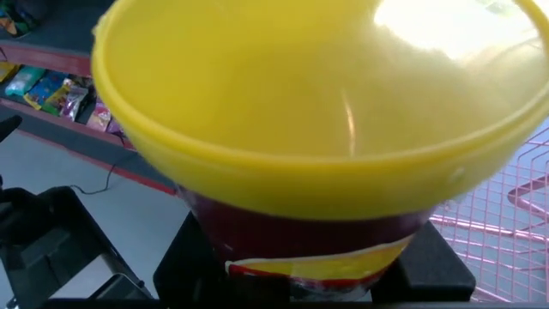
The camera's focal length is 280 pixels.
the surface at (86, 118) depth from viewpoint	110.7 cm
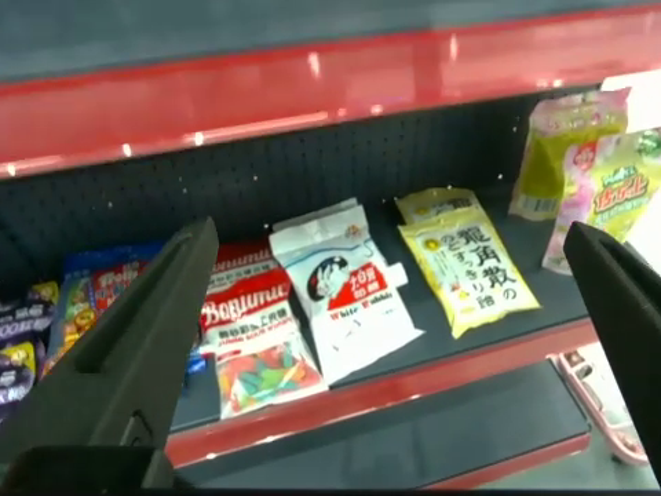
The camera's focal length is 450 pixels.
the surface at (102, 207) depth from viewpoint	62.7 cm
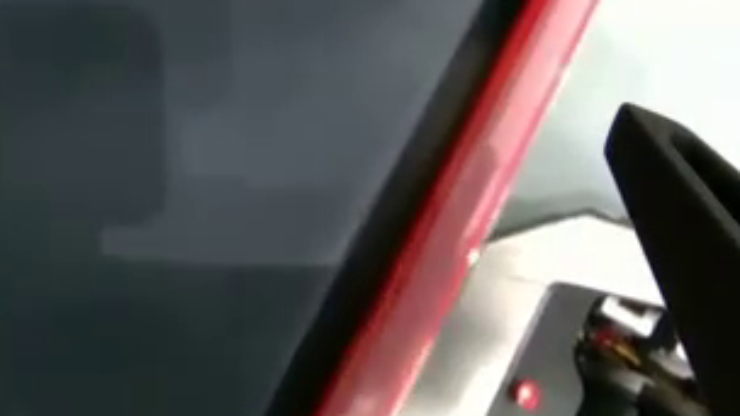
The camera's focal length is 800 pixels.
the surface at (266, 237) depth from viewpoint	15.6 cm
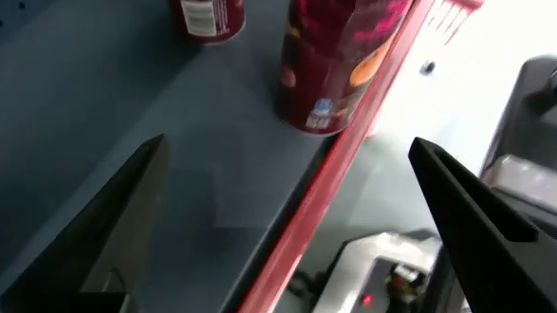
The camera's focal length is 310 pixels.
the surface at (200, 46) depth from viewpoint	28.1 cm
